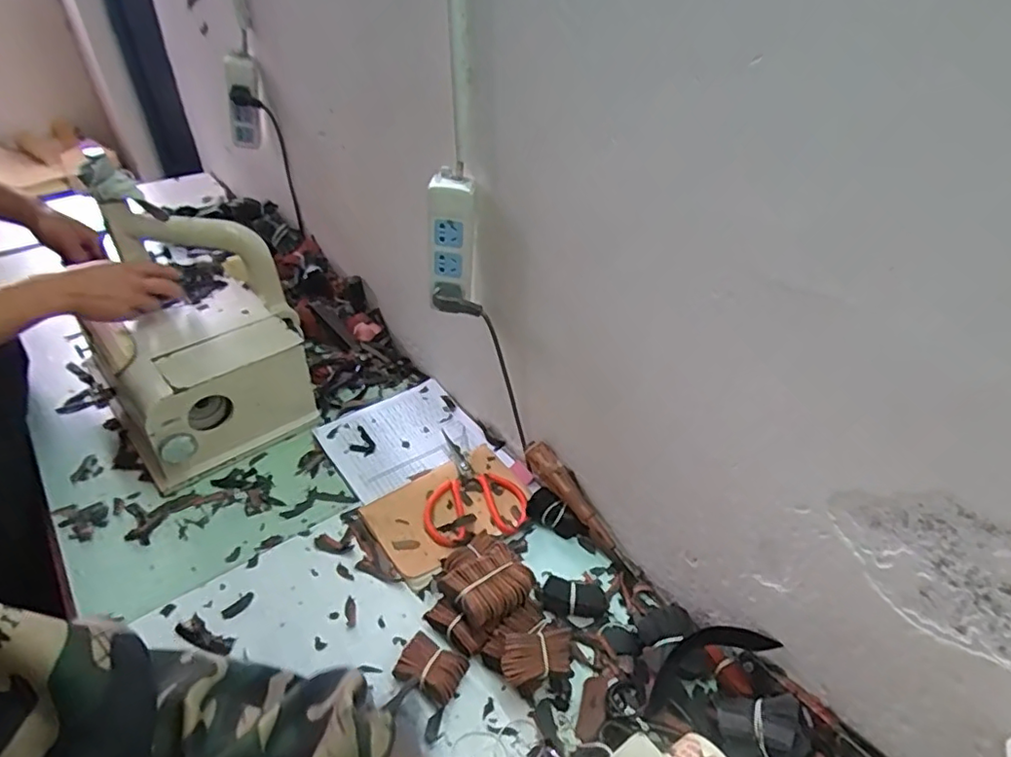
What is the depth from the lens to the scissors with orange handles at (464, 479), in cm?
81.4
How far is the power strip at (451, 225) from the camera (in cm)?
70.8
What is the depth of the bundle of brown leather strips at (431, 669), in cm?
61.7
